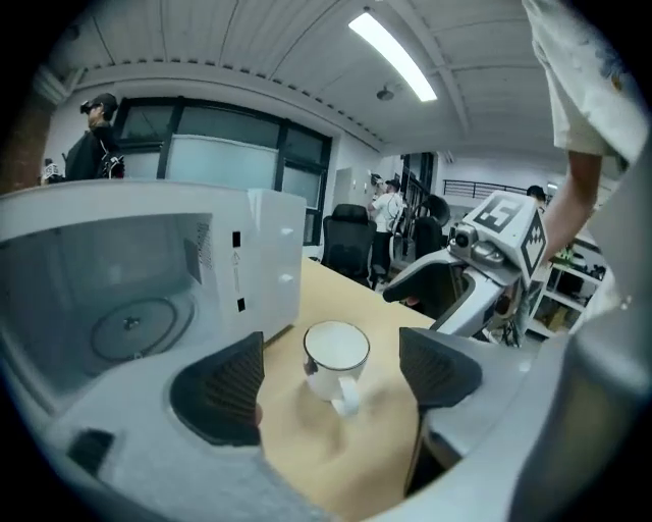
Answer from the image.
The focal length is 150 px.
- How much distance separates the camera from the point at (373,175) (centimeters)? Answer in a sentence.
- Relative to the camera, the point at (373,175) sits at a depth of 259.0 centimeters.
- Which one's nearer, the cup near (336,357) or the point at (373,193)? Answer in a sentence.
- Looking at the cup near (336,357) and the point at (373,193), the camera sits closer to the cup near (336,357).
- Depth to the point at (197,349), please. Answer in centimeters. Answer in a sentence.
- The point at (197,349) is at a depth of 15.8 centimeters.
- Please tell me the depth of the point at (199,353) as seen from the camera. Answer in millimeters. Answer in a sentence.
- The distance between the lens and the point at (199,353) is 160 millimeters.
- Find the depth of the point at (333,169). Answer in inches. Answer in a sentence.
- The camera is separated from the point at (333,169) by 102.2 inches.
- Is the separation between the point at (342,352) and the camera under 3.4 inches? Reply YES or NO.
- NO
